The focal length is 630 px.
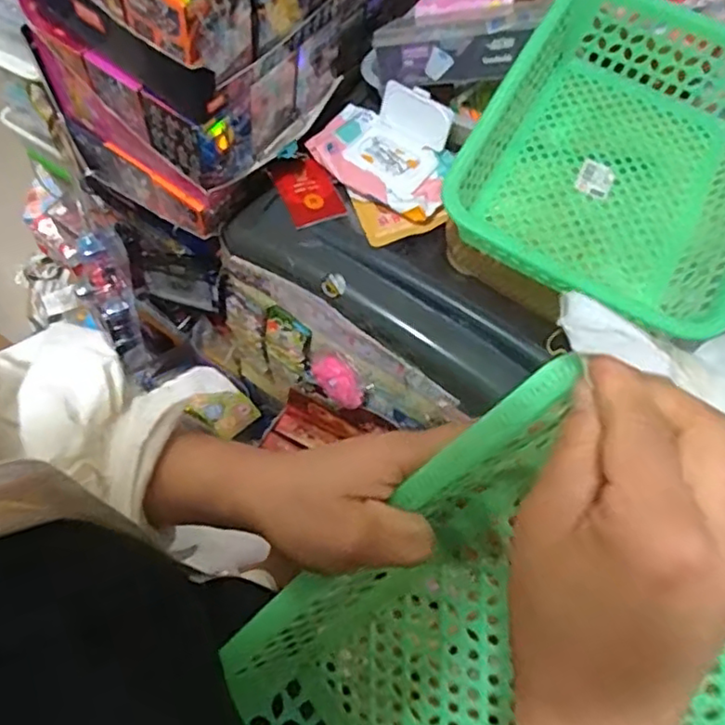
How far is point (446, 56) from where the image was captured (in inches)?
25.08

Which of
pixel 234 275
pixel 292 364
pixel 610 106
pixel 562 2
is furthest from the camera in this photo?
pixel 292 364

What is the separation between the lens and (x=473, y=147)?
0.498m

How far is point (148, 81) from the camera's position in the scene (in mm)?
510

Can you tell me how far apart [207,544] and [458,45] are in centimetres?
52.7

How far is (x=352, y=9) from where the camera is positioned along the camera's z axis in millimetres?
671

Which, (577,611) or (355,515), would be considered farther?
(355,515)

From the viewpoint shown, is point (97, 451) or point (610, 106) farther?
point (610, 106)

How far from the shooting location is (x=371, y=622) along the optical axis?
389mm

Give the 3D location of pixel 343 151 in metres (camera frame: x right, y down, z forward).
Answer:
(-0.024, -0.235, 0.680)

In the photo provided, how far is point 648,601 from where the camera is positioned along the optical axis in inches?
8.06

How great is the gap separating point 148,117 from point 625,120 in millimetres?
453

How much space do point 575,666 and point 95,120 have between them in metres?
0.627

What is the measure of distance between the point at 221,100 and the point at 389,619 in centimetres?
41.6

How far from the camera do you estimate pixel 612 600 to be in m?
0.212

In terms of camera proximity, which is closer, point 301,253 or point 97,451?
point 97,451

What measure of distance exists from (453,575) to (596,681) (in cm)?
15.3

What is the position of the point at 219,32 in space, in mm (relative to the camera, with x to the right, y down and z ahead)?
(-111, -256, 455)

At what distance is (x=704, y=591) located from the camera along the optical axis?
0.201m

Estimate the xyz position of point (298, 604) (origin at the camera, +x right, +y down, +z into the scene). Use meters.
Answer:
(-0.035, 0.123, 0.335)

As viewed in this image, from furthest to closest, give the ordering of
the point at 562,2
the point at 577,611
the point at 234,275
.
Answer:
the point at 234,275 > the point at 562,2 > the point at 577,611

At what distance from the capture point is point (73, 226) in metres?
0.927

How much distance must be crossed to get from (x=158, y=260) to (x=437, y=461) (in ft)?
1.710
